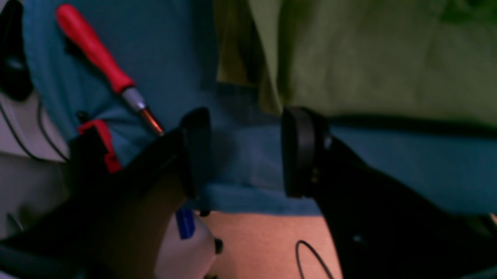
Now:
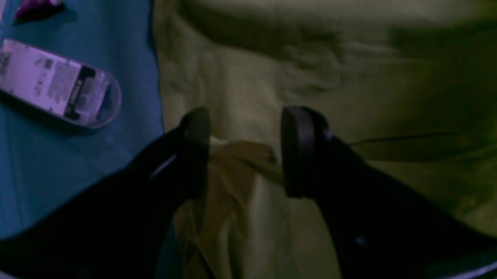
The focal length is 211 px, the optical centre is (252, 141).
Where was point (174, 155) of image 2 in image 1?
on the gripper
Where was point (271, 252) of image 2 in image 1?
[324, 55]
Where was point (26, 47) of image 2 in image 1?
out of view
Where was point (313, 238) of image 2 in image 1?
[385, 46]
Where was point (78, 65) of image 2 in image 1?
out of view
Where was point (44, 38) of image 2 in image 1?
out of view
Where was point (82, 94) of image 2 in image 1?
out of view
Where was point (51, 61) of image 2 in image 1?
out of view
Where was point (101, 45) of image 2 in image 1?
out of view
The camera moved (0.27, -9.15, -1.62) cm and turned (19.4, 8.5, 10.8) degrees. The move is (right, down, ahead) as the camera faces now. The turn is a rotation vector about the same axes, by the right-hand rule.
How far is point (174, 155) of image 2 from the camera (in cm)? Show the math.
Match in image 1: it moves with the camera, so can't triangulate
Depth by eye: about 7.7 cm
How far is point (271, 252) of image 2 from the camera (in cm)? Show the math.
Match in image 1: (324, 55)
Lens distortion: small
With the camera's turn undone = (324, 55) rotated by (-19.4, -8.5, -10.8) degrees = (277, 124)
Disparity in y = 124 - 252 = -128 px
Pixels from centre = 124 - 141 = -17 px
Depth = (focal length * move down - pixels from centre * move ahead) / disparity = (211 * (-9.15) - (-17) * (-1.62)) / (-128) = (-1930.65 - 27.54) / (-128) = -1958.19 / (-128) = 15.3 cm
